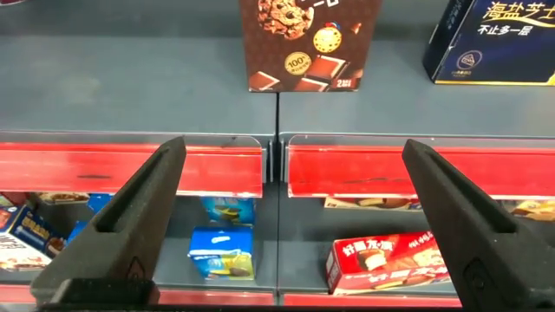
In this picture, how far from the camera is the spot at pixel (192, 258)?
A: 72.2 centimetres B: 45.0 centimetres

B

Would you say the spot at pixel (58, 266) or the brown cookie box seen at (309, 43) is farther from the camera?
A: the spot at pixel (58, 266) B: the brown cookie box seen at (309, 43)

B

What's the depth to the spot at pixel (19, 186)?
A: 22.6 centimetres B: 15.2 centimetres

A

